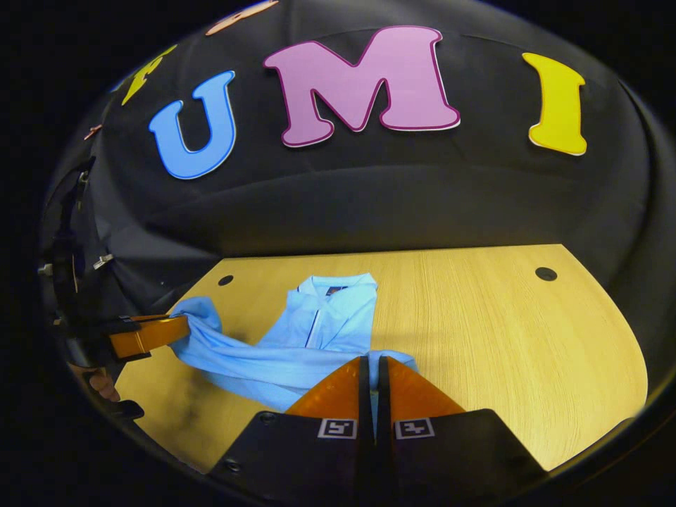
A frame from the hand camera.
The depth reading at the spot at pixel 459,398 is 19.6 centimeters.
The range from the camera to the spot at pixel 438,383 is 22.9 centimeters.
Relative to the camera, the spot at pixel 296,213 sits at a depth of 53.6 centimeters.
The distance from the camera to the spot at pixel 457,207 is 43.7 centimeters.
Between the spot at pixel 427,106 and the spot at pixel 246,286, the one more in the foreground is the spot at pixel 427,106.
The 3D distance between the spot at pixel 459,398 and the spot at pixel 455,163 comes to 45.4 centimeters.
